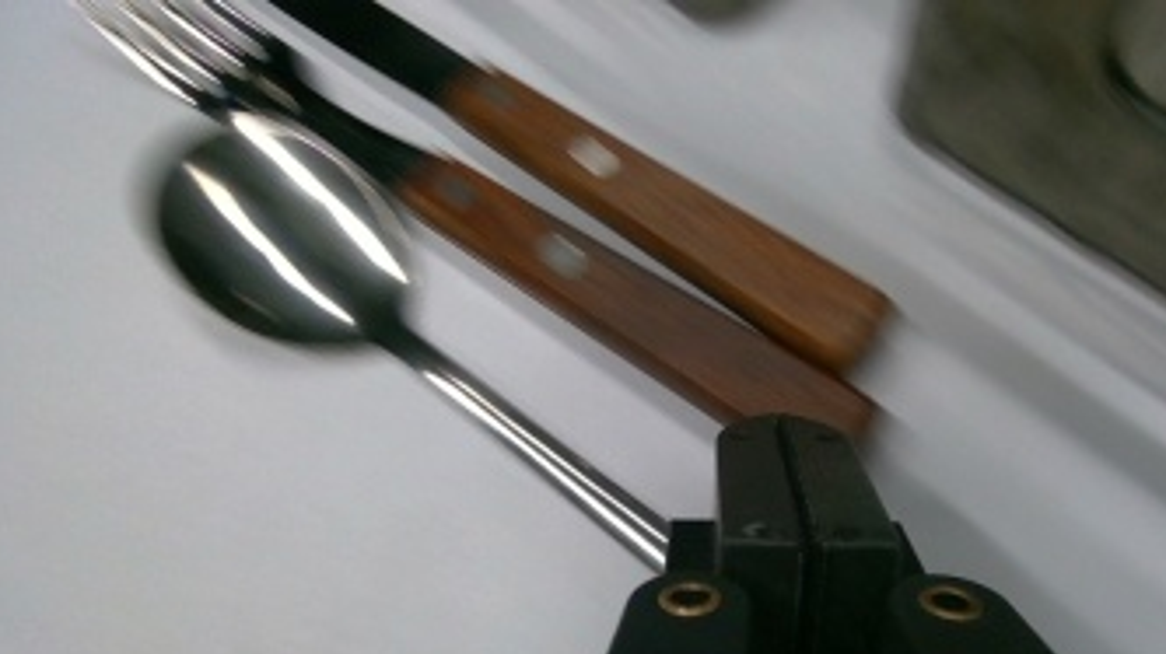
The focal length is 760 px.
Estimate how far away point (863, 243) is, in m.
0.138
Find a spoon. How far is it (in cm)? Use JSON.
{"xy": [281, 225], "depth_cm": 15.2}
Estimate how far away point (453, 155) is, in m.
0.150
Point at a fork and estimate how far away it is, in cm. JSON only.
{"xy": [197, 47], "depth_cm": 17.3}
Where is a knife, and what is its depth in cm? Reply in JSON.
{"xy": [817, 306], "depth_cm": 12.2}
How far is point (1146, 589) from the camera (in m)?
0.113
